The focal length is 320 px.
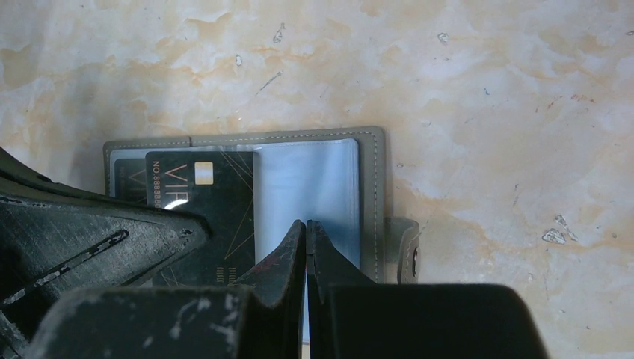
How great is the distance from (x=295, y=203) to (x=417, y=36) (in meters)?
0.096

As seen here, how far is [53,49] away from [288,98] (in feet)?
0.551

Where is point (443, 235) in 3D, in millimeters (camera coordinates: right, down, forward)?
(56, 24, 142)

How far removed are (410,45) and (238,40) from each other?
0.290 ft

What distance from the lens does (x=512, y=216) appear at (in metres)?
0.135

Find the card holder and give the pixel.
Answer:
(371, 194)

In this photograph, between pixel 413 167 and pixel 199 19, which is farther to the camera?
pixel 199 19

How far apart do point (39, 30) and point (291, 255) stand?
0.788 feet

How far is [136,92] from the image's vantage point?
188 mm

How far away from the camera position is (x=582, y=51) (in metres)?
0.128

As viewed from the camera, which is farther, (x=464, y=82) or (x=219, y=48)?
(x=219, y=48)

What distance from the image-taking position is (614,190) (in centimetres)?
12.5

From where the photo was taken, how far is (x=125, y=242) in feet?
0.478

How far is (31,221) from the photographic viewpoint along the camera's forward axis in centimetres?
13.2

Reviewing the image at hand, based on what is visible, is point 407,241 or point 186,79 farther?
point 186,79

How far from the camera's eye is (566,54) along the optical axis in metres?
0.130

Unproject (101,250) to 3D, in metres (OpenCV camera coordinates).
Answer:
(-0.095, 0.030, 0.141)

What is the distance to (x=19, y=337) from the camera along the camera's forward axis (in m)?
0.126
